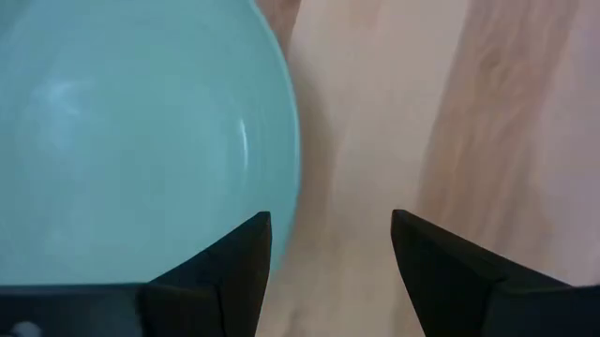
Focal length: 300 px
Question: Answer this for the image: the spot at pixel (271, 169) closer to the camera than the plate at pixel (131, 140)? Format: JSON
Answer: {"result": true}

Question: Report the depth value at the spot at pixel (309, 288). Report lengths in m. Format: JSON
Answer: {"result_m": 0.168}

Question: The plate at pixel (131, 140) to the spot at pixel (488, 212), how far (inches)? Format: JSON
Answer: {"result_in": 8.1}

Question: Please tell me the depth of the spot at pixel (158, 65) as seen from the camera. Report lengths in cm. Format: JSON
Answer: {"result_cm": 18.0}

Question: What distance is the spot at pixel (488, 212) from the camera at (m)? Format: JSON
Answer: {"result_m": 0.149}

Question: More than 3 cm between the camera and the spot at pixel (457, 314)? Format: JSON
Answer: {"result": true}

